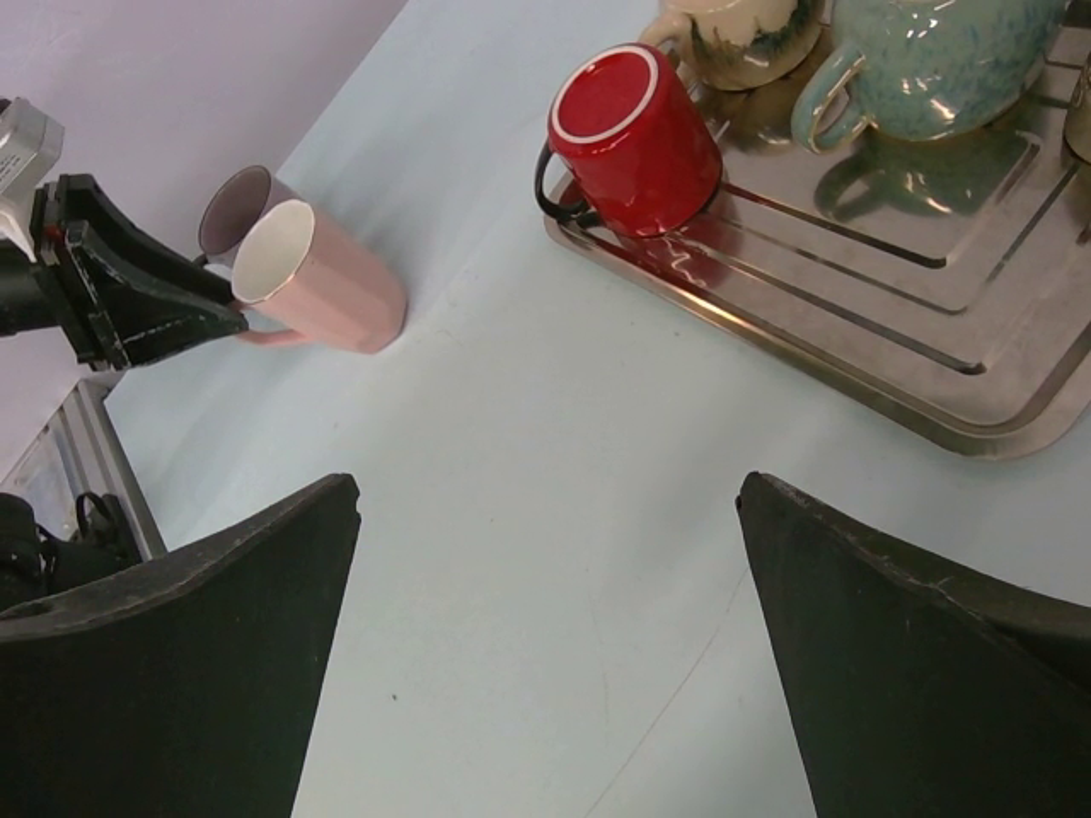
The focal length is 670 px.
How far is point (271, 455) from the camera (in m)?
0.56
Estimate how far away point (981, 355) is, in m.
0.32
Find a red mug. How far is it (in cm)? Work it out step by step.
Location: (638, 149)
Edges: (616, 231), (656, 50)
Apparent size = √((656 − 616)² + (231 − 50)²) = 185 px
True size ≈ 11.1 cm
Depth = focal length × true size ÷ apparent size = 670 × 11.1 ÷ 185 = 40.2 cm
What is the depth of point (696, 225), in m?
0.43
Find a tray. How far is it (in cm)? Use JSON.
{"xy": [914, 273], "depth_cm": 35.0}
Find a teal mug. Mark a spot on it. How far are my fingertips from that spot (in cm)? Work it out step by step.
Where the fingertips would meet: pixel (547, 489), depth ≈ 14.9 cm
Teal mug: pixel (929, 69), depth ≈ 31.9 cm
Ahead = object depth − fingertip depth = 31.9 − 14.9 = 17.0 cm
Right of the fingertips ≈ 18.3 cm
Down from the fingertips ≈ -18.4 cm
Total distance = √(ahead² + right² + down²) = √(17.0² + 18.3² + (-18.4)²) = 31.0 cm
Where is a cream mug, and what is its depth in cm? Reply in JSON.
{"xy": [740, 43], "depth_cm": 40.2}
